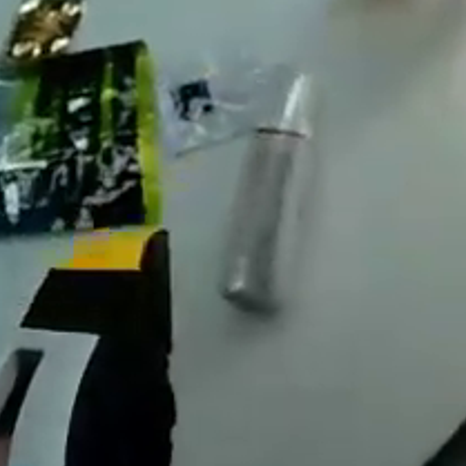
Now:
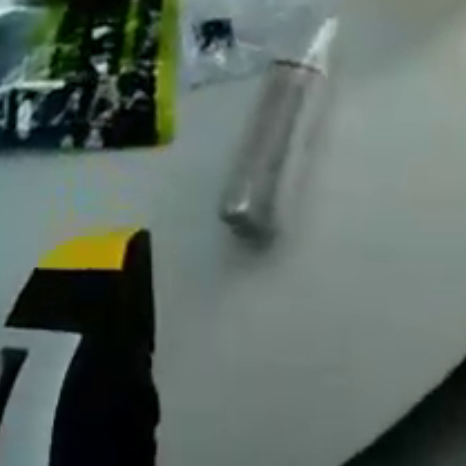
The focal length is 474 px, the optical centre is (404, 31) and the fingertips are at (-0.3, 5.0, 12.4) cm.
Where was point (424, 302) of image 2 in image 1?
[434, 352]
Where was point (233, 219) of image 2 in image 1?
[231, 296]
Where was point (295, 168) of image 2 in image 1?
[289, 237]
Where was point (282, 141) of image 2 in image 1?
[273, 213]
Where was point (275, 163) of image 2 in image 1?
[268, 236]
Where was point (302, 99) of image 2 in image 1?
[288, 166]
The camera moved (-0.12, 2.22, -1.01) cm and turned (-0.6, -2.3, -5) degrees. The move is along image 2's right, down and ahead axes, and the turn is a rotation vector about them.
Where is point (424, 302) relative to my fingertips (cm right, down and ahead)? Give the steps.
Same point in image 1: (434, 352)
Lens distortion: too large to triangulate
Depth ≈ 18.6 cm
Right of the camera ≈ 0.9 cm
Down from the camera ≈ 12.1 cm
Offset = (right, down, depth) - fingertips = (0.9, 12.1, 18.6) - (-0.3, 5.0, 12.4) = (1.2, 7.1, 6.2) cm
Would the fingertips close on that exact spot? no
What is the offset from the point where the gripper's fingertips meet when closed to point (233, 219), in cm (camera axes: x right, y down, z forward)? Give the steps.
Same point in image 1: (231, 296)
Lens distortion: too large to triangulate
Depth ≈ 17.4 cm
Right of the camera ≈ -7.0 cm
Down from the camera ≈ 7.7 cm
Offset = (right, down, depth) - fingertips = (-7.0, 7.7, 17.4) - (-0.3, 5.0, 12.4) = (-6.7, 2.7, 5.0) cm
Would the fingertips close on that exact spot? no
